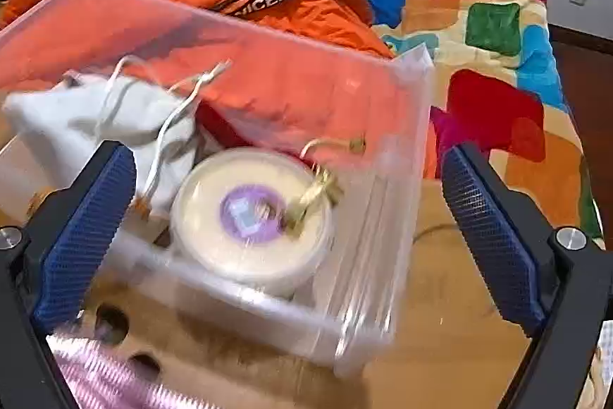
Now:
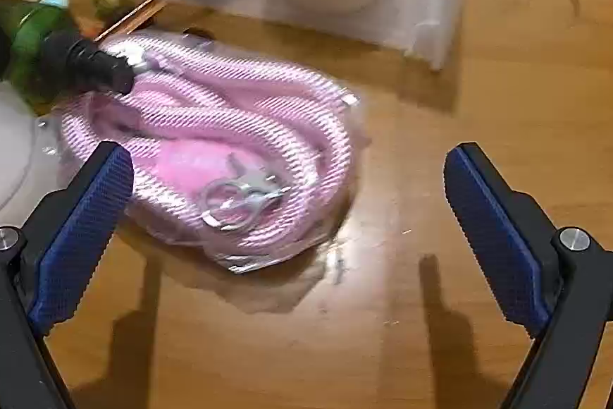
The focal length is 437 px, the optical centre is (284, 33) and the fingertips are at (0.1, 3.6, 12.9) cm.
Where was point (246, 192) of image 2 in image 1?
out of view
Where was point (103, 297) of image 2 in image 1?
out of view
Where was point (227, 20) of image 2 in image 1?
[142, 301]
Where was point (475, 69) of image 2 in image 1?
[380, 373]
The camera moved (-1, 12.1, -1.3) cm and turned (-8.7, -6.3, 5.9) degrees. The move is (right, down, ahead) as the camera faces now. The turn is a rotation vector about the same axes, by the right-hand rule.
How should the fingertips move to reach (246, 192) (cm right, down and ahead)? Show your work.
Same point in image 1: out of view, so can't triangulate
Depth by eye: about 12.9 cm
Right of the camera: about -1.2 cm
Down from the camera: about 4.9 cm
From the fingertips = (right, down, depth) - fingertips = (-1.2, 4.9, 12.9) - (0.1, 3.6, 12.9) = (-1.3, 1.3, 0.0) cm
Between the fingers? maybe
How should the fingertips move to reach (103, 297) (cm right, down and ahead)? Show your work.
Same point in image 1: out of view, so can't triangulate
Depth by eye: about 12.4 cm
Right of the camera: about -6.4 cm
Down from the camera: about 9.3 cm
From the fingertips = (right, down, depth) - fingertips = (-6.4, 9.3, 12.4) - (0.1, 3.6, 12.9) = (-6.5, 5.7, -0.5) cm
Between the fingers? no
